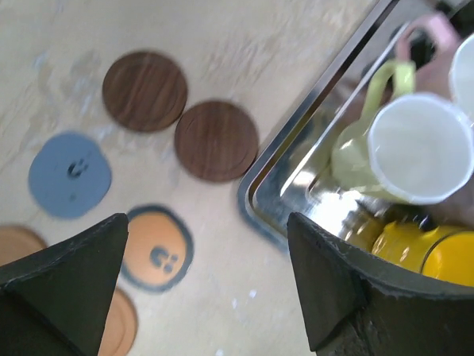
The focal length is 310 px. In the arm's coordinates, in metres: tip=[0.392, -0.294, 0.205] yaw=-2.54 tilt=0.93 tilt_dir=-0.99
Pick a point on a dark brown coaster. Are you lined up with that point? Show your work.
Dark brown coaster: pixel (144, 90)
Spot straight below the gripper: (208, 208)
Gap right in the picture ≈ -0.068 m
Gap up in the picture ≈ 0.125 m
Picture right, in the arm's axes = (cos(yaw), sin(yaw)) = (cos(-2.54), sin(-2.54)) = (-0.824, -0.566)
Picture up, in the arm's axes = (-sin(yaw), cos(yaw)) = (0.566, -0.824)
Move = gap right × picture right + gap up × picture up = -0.068 × (-0.824, -0.566) + 0.125 × (0.566, -0.824) = (0.127, -0.065) m
New position = tip + move = (0.392, -0.294) + (0.127, -0.065) = (0.519, -0.359) m
Distance to move = √(0.127² + (-0.065)²) = 0.143 m
Lined up (within 0.02 m)? 0.143 ≥ 0.02, so no
